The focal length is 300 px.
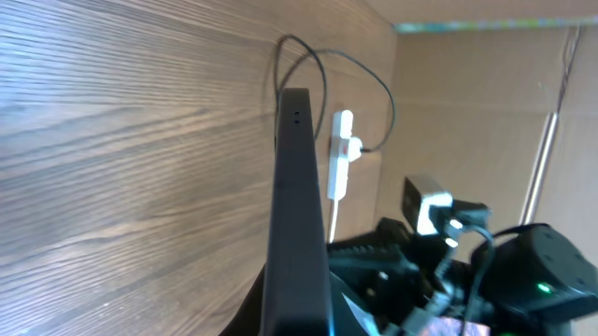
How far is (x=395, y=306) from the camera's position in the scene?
263 millimetres

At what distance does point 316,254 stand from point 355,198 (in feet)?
2.790

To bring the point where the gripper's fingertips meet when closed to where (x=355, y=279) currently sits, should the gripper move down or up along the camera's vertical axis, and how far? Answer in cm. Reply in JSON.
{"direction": "down", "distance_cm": 6.5}

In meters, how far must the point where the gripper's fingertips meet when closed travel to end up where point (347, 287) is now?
0.196

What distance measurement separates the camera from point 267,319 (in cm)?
6.1

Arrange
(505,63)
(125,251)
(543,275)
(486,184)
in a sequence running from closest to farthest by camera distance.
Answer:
(543,275) < (125,251) < (505,63) < (486,184)

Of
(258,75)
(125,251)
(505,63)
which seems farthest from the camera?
(505,63)

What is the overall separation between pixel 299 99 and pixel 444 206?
0.179 meters

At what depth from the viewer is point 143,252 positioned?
34.2 centimetres

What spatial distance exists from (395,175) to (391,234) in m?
0.798

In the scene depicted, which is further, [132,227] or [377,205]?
[377,205]

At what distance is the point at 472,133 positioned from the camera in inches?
35.50

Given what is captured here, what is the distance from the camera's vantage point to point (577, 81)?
76.3 cm

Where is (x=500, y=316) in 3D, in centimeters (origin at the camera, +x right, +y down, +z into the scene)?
(18.7, 13.8, 27.9)

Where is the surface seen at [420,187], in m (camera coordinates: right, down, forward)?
(0.102, 0.016, 0.257)

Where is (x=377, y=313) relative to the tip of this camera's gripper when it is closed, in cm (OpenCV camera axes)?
(7.0, 9.4, 17.1)

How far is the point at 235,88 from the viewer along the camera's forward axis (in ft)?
1.372

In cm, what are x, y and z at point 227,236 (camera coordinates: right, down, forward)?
(-10.9, 10.3, 45.8)

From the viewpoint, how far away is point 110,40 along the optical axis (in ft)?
0.906

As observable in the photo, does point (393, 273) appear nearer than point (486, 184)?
Yes

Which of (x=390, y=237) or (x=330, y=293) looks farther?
(x=390, y=237)

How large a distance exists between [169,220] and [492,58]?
3.066ft

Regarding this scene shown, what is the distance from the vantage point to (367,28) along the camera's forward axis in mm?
761

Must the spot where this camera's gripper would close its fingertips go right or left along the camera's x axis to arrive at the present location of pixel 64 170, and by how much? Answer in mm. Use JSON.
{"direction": "left", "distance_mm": 206}

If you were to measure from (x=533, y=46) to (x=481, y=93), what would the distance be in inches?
6.42

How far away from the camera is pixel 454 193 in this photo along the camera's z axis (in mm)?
950

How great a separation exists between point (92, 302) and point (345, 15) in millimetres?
659
